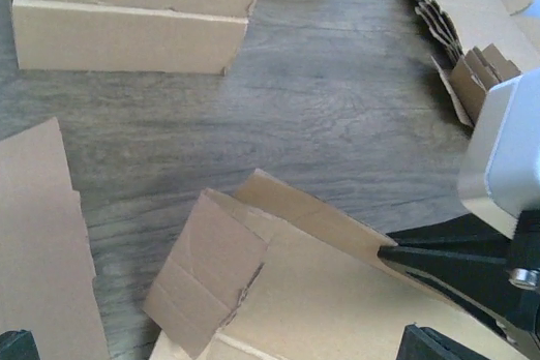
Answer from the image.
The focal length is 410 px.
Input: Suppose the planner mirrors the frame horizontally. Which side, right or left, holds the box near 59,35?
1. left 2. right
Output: 2
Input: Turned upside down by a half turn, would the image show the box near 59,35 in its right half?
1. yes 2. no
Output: 1
